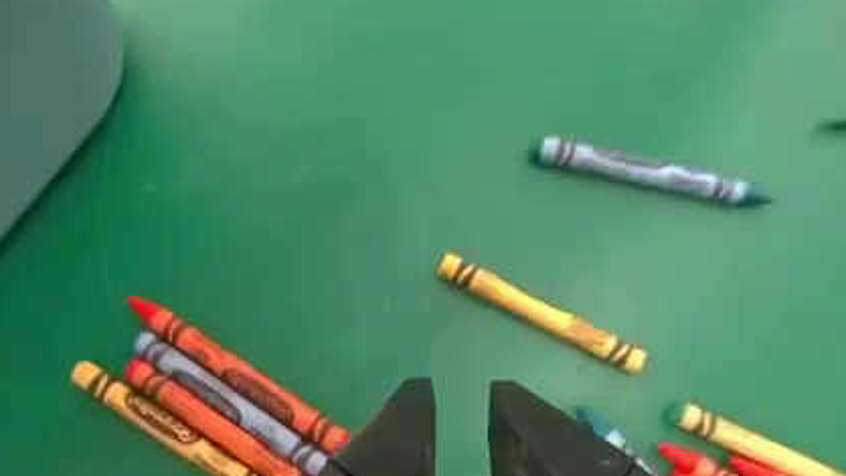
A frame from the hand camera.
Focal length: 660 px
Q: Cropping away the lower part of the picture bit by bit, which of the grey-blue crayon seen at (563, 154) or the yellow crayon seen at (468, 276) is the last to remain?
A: The grey-blue crayon
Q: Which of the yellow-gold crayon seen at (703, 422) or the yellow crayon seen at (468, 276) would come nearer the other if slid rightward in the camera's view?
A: The yellow crayon
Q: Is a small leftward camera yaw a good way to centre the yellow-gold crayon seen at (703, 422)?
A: No
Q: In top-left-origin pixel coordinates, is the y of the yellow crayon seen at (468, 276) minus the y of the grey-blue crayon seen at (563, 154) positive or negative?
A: Positive
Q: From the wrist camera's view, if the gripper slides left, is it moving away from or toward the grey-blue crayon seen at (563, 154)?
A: Away from
